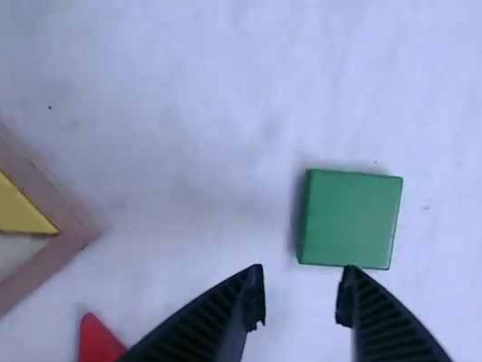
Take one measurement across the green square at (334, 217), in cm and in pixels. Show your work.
Real size ≈ 3.5 cm
Edge pixels: (299, 215), (396, 223)
Size in pixels = √((396 - 299)² + (223 - 215)²) = 97 px
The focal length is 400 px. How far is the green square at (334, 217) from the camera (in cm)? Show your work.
Depth = focal length · real size / size in pixels = 400 · 3.5 / 97 = 14.4 cm
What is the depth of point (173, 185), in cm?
14.8
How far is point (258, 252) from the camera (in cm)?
15.5
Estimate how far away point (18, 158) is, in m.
0.133
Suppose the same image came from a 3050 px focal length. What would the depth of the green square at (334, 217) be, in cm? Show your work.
Depth = focal length · real size / size in pixels = 3050 · 3.5 / 97 = 110.1 cm
